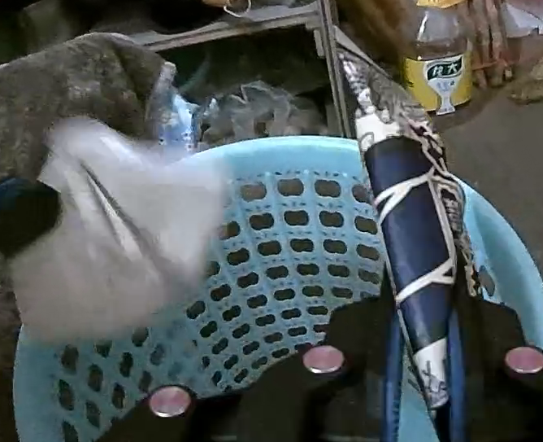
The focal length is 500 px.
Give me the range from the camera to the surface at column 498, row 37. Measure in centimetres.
107.5 centimetres
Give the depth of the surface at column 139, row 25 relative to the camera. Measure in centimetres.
94.1 centimetres
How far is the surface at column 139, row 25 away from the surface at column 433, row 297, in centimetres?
98.3 centimetres
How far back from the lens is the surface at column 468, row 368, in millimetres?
79 millimetres
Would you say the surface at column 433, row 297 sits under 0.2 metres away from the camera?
yes
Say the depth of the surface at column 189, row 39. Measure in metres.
0.864 metres
